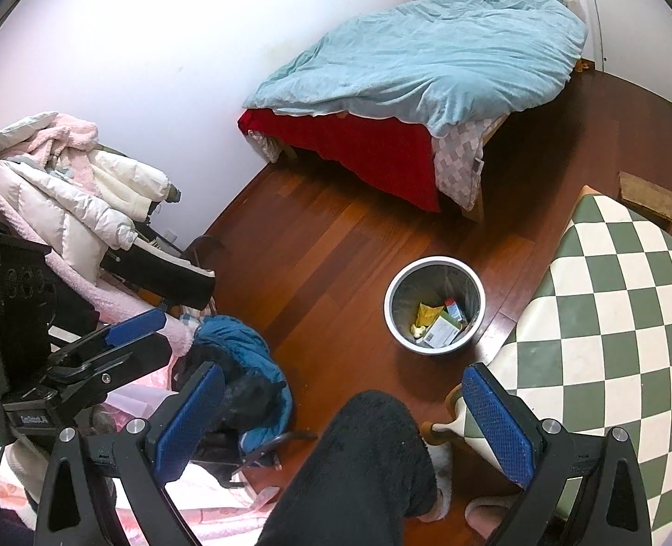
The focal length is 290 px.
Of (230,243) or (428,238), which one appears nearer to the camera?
(428,238)

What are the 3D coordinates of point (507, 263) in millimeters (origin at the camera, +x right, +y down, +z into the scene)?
(594, -39, 868)

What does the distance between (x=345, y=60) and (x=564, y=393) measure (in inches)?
59.87

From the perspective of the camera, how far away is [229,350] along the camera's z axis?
3.121 feet

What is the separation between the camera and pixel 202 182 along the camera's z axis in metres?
1.699

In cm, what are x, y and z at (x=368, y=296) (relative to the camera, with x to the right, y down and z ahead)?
(12.1, 8.9, 107.0)

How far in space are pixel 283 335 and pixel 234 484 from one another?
660mm

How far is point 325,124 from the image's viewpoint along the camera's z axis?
109.2cm

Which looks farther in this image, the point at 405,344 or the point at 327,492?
the point at 405,344

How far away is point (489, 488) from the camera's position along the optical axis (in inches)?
21.14

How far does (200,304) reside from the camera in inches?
42.25

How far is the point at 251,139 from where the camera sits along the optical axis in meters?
1.761

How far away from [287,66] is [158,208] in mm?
1229

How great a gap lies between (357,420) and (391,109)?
790 millimetres

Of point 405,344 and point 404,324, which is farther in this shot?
point 404,324

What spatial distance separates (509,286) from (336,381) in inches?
26.65

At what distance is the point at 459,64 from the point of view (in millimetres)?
588

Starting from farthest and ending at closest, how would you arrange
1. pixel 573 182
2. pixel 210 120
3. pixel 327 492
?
1. pixel 210 120
2. pixel 573 182
3. pixel 327 492

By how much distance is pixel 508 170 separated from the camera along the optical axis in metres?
1.044

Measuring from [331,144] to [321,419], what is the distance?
3.688 ft

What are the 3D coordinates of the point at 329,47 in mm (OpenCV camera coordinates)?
(-51, -1423, 1394)

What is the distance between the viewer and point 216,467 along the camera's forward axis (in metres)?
0.725

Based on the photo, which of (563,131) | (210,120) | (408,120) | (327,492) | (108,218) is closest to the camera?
(327,492)
